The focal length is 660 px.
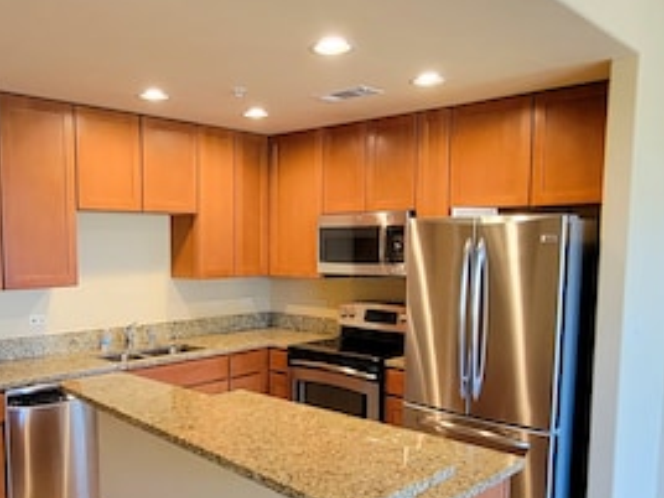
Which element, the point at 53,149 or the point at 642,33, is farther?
the point at 53,149

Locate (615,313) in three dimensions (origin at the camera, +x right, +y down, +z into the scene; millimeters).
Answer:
(1231, 297, 3048)

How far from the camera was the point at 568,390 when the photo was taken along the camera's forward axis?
3.20m

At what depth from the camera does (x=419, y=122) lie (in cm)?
405

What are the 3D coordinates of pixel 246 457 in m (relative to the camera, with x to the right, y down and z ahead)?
(-0.24, 0.56, 1.72)

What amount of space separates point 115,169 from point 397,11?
7.22 ft

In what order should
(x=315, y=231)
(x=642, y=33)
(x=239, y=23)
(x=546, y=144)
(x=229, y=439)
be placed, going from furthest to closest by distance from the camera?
(x=315, y=231), (x=546, y=144), (x=642, y=33), (x=239, y=23), (x=229, y=439)

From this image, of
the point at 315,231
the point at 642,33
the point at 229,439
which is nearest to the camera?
the point at 229,439

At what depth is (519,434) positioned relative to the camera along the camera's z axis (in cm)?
319

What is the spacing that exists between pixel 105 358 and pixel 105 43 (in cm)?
196

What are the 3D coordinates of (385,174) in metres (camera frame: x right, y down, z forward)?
(0.31, -0.45, 4.22)

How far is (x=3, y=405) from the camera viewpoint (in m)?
3.09

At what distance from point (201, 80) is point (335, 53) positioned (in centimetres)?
75

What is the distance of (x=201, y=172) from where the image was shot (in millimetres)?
4379

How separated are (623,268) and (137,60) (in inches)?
90.0

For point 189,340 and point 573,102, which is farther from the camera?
point 189,340

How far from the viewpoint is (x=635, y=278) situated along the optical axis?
122 inches

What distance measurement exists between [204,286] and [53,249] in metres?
1.41

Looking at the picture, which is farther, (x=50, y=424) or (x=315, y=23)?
(x=50, y=424)

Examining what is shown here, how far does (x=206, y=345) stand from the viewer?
4.31 metres

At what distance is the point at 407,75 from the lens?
10.5 feet

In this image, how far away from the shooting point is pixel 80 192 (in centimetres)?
372

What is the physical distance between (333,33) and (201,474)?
166 cm
